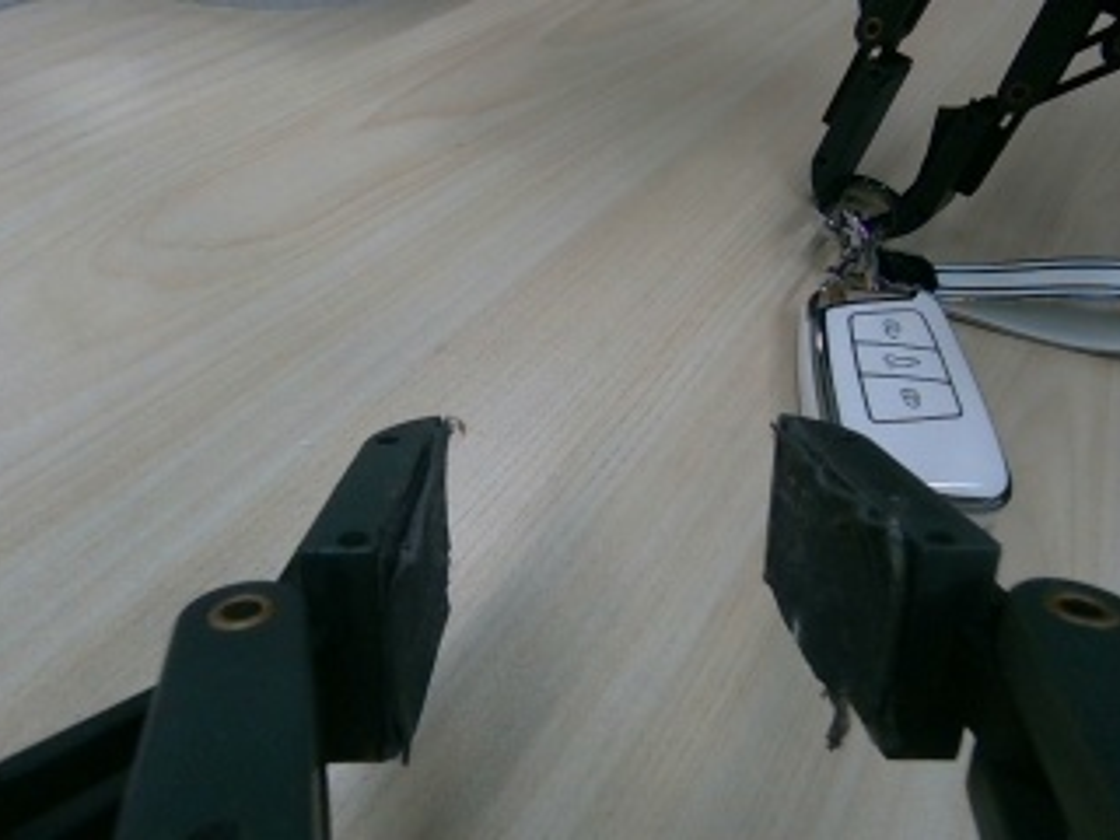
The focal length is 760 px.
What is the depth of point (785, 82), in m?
0.277
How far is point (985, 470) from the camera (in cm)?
15.8
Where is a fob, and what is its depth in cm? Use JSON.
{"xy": [887, 383], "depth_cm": 16.8}
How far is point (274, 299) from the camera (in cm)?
17.1
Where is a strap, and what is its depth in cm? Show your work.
Location: (1093, 306)
Edge pixels: (1072, 260), (1072, 348)
Size in pixels = 348 - 260 = 88 px
Real size ~ 2.4 cm
Distance = focal length * real size / size in pixels = 760 * 2.4 / 88 = 20.7 cm
